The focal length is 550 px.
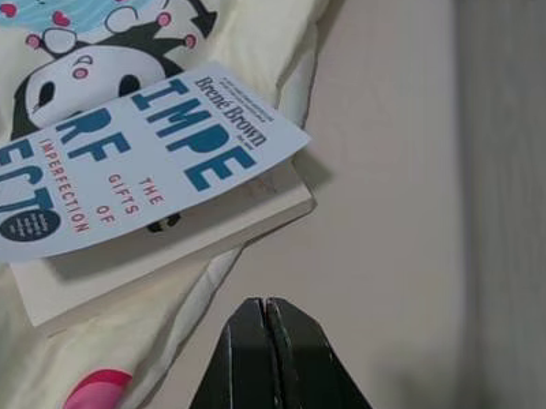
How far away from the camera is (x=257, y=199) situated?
0.371 m

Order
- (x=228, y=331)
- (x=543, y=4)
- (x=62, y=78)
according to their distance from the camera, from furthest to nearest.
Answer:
(x=543, y=4)
(x=62, y=78)
(x=228, y=331)

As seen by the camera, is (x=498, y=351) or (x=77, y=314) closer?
(x=77, y=314)

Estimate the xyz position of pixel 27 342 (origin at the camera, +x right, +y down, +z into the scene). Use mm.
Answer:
(-148, 83, 321)

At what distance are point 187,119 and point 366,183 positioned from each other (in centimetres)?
13.1

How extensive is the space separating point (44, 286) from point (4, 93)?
160 millimetres

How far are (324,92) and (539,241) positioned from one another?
0.503 metres

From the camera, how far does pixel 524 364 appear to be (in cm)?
70.5

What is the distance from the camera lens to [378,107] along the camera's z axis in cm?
43.0

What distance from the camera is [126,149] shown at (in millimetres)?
370

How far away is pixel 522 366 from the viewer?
0.704 metres

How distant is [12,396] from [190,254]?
0.133 meters

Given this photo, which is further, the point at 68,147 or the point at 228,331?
the point at 68,147

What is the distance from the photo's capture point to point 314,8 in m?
0.432

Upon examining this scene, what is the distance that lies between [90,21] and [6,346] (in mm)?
249

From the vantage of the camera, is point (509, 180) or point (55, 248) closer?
point (55, 248)

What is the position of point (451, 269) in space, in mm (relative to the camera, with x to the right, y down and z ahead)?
(112, 42, 367)

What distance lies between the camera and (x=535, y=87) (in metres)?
0.905

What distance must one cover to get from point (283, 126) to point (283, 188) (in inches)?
1.64

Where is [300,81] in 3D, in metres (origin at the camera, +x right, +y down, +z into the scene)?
(0.020, -0.090, 0.425)

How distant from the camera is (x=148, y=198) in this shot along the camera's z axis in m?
0.335

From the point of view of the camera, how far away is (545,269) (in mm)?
778

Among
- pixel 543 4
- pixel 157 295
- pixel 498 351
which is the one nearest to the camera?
pixel 157 295
